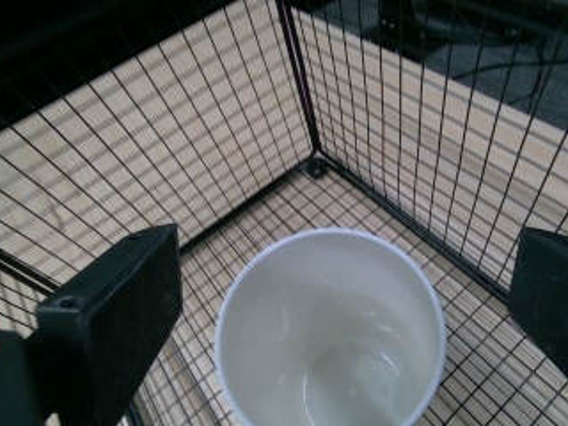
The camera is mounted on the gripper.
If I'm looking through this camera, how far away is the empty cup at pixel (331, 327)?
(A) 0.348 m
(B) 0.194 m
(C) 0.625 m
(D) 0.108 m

B

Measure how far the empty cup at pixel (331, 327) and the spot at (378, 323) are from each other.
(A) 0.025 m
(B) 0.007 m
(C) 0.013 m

A

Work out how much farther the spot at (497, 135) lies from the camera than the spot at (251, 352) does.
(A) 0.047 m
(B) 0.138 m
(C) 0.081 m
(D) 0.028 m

B

